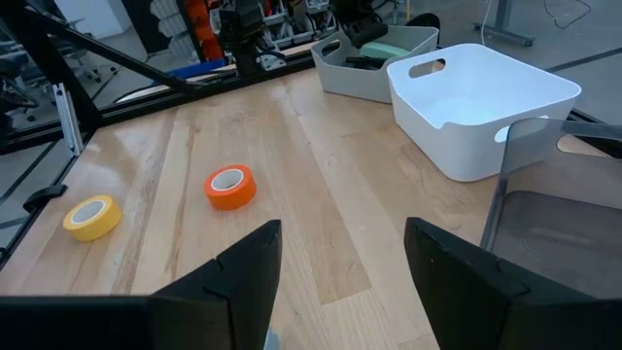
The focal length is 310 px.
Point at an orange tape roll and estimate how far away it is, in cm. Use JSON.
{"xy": [229, 188], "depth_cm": 38.3}
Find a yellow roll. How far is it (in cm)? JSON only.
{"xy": [91, 219], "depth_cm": 38.8}
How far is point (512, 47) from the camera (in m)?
2.645
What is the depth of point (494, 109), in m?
0.432
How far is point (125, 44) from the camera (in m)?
4.377
